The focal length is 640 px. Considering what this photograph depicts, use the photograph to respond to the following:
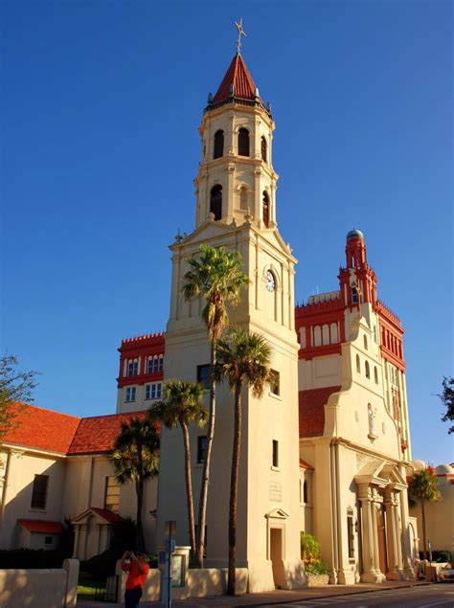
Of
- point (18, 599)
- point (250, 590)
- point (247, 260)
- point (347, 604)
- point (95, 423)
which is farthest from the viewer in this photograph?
point (95, 423)

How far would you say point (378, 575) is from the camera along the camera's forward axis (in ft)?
127

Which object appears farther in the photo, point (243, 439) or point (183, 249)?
point (183, 249)

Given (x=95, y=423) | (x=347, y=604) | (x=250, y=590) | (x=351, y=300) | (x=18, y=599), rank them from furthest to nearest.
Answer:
(x=351, y=300)
(x=95, y=423)
(x=250, y=590)
(x=347, y=604)
(x=18, y=599)

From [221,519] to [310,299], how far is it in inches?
1804

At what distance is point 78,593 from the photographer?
75.8 ft

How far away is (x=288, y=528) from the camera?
3228cm

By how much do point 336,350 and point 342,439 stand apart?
90.5ft

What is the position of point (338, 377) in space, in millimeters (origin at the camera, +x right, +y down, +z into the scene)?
(11457, 7573, 65312)

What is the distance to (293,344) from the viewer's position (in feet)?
120

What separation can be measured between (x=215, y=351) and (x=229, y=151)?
14222mm

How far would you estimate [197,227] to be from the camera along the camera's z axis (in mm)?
36875

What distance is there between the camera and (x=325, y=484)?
37.4 meters

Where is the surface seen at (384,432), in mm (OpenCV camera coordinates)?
(11526, 9389, 46531)

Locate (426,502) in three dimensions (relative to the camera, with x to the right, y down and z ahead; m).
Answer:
(19.01, 18.88, 60.56)

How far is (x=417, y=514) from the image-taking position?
62.1m

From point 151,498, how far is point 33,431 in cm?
987

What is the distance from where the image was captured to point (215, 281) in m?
30.4

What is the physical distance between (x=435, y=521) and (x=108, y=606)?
4851cm

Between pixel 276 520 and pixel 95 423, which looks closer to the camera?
pixel 276 520

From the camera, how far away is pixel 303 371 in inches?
2643

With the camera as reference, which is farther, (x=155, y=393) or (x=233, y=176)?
(x=155, y=393)

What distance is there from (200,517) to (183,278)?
13879 mm
